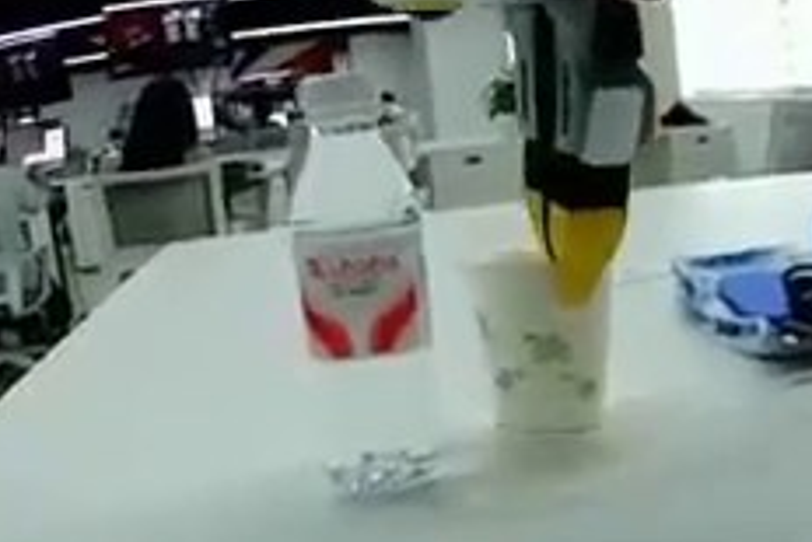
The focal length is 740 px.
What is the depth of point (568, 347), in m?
0.345
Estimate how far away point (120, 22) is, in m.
3.224
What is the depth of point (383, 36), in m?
5.079
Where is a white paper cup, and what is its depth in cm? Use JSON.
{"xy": [547, 347], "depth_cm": 34.5}
